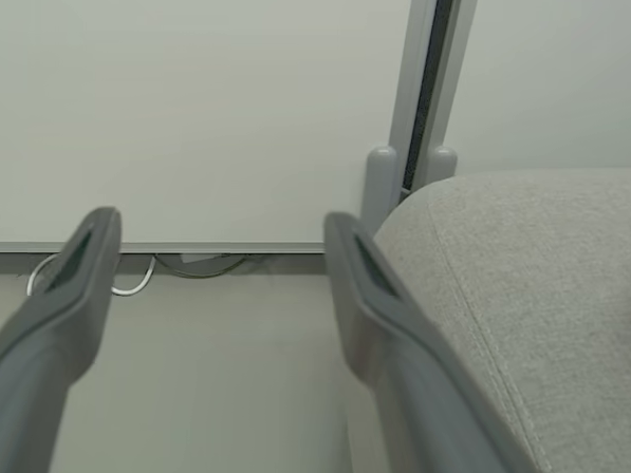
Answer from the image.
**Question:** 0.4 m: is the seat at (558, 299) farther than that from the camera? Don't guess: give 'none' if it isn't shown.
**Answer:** No.

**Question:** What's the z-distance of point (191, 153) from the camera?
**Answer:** Approximately 0.692 m.

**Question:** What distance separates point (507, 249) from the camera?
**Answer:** Approximately 0.358 m.

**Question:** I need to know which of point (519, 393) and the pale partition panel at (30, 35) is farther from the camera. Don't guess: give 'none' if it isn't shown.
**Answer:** The pale partition panel at (30, 35).

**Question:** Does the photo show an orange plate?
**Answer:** No.

